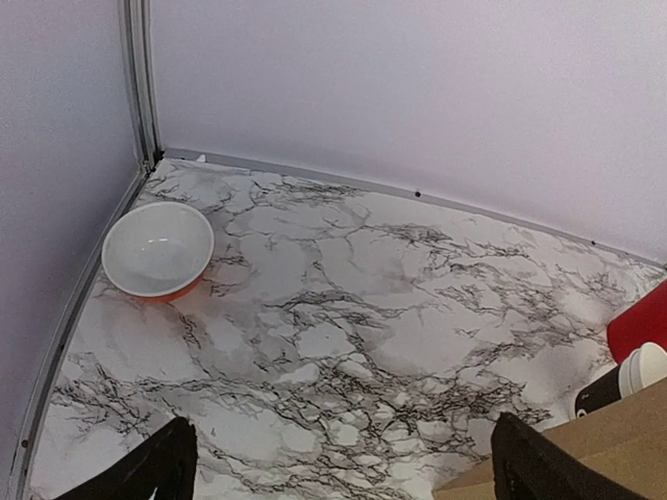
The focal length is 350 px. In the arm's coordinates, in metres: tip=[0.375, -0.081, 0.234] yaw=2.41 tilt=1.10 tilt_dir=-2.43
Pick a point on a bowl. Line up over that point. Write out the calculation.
Bowl: at (158, 247)
Where the gripper would land: (284, 471)
Offset right in the picture ≈ -0.154 m
Offset up in the picture ≈ 0.209 m
Picture right, in the arm's axes = (cos(yaw), sin(yaw)) = (cos(2.41), sin(2.41)) = (-0.744, 0.668)
Picture up, in the arm's axes = (-sin(yaw), cos(yaw)) = (-0.668, -0.744)
Move = offset right × picture right + offset up × picture up = -0.154 × (-0.744, 0.668) + 0.209 × (-0.668, -0.744) = (-0.025, -0.258) m
New position = tip + move = (0.375, -0.081) + (-0.025, -0.258) = (0.350, -0.339) m
Distance to move = √((-0.025)² + (-0.258)²) = 0.259 m
Lined up before the move (within 0.02 m)? 0.259 ≥ 0.02, so no
